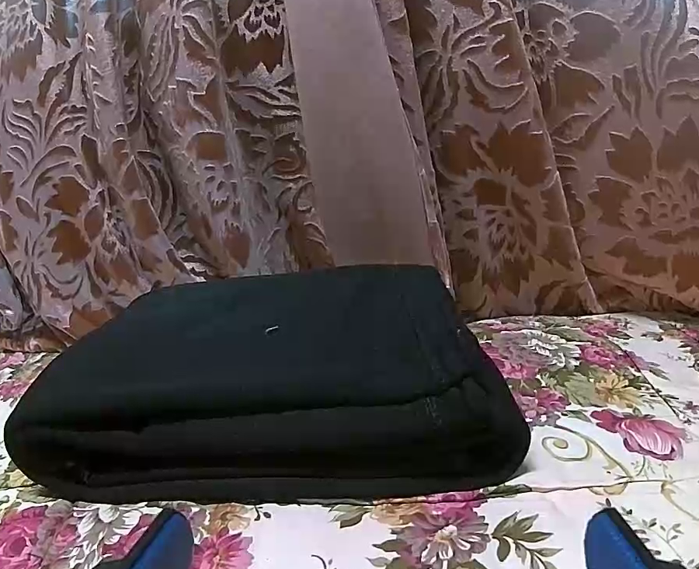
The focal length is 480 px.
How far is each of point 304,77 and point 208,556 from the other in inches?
15.11

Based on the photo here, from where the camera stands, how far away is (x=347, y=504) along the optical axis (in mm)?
216

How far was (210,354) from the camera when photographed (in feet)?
0.908

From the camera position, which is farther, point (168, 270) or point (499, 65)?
point (168, 270)

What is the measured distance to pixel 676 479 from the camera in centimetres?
20.0

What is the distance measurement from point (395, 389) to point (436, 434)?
1.15 inches

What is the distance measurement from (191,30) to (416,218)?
11.24 inches

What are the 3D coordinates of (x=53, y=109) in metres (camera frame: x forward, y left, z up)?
(0.431, 0.324, 0.211)

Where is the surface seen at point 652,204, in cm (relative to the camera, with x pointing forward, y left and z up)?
(39.8, -29.2, 9.3)

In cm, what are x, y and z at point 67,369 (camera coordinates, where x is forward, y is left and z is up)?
(26.9, 18.5, -4.6)

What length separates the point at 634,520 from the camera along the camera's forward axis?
17.7 centimetres

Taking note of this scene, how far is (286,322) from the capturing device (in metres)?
0.321

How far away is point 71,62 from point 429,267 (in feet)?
1.469

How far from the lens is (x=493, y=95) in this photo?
1.336 feet

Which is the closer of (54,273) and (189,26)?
(189,26)

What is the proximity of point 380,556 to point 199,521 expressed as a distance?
3.61 inches

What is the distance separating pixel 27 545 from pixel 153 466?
9.0 centimetres

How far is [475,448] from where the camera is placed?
21.9cm

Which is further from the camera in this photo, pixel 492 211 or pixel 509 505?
pixel 492 211

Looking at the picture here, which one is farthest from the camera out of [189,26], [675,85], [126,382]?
[189,26]

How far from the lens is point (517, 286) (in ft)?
1.631

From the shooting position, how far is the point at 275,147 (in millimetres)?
497

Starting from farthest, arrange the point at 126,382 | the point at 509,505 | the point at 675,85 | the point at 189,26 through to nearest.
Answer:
1. the point at 189,26
2. the point at 675,85
3. the point at 126,382
4. the point at 509,505
